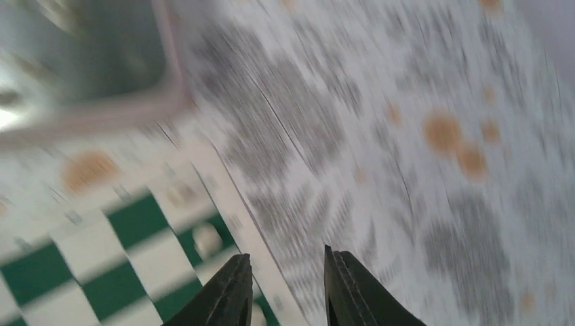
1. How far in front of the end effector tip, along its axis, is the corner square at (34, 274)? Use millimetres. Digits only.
76
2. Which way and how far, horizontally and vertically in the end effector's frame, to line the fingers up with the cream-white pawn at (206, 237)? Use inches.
left: 2.7, down: 3.0
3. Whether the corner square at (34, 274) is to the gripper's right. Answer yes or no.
no
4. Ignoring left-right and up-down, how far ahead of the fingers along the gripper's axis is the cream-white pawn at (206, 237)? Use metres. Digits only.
0.108
